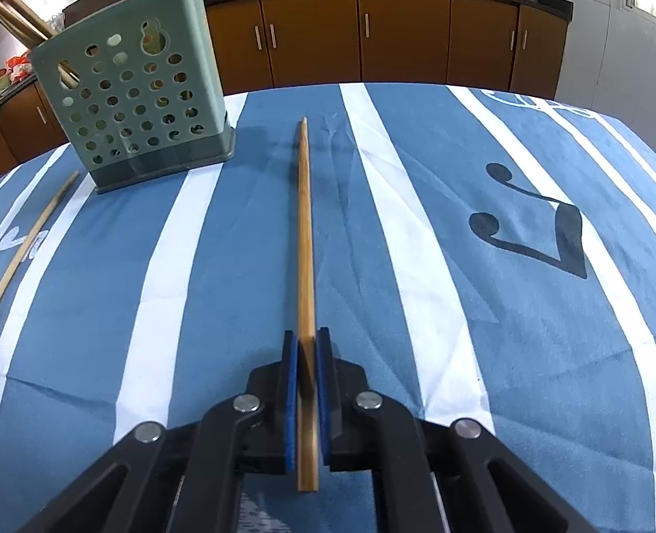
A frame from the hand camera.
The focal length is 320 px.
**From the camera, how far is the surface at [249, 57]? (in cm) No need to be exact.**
107

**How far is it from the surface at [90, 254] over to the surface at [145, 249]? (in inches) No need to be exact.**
2

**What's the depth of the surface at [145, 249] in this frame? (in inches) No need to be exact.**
7

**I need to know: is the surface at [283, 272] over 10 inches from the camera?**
nope

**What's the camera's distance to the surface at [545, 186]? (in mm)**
199

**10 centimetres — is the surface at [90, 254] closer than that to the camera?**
nope

